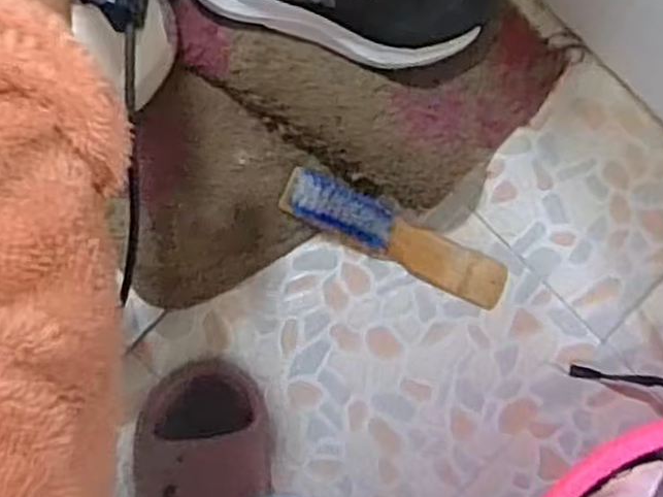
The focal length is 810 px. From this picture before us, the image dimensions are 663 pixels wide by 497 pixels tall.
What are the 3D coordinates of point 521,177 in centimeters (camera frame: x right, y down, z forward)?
(17.3, -6.5, 74.0)

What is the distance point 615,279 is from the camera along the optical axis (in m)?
0.751

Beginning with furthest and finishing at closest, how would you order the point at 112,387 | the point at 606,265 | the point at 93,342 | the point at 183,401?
the point at 606,265 > the point at 183,401 > the point at 112,387 > the point at 93,342

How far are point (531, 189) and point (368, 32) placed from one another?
217 millimetres

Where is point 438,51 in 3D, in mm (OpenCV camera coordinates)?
(90, -165, 670)

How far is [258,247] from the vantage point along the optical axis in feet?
2.347

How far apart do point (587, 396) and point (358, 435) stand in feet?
0.686

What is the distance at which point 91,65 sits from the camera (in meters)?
0.306

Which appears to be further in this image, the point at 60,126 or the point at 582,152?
the point at 582,152

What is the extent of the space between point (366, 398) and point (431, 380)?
6.0cm

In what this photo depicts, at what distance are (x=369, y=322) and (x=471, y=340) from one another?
0.094 metres

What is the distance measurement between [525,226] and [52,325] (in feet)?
1.814

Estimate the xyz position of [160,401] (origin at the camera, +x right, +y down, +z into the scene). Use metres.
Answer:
(-0.143, 0.127, 0.691)

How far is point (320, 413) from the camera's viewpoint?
73.1 centimetres

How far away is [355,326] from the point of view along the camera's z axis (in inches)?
28.72

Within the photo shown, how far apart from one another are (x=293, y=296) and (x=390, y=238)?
0.100m

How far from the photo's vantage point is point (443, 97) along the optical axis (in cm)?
72.0

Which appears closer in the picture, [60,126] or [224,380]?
[60,126]

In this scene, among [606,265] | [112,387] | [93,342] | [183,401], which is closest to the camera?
[93,342]

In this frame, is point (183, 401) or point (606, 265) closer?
point (183, 401)

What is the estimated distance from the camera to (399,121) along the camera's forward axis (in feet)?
2.193

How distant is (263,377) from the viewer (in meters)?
0.725

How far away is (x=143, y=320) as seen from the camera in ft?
2.317
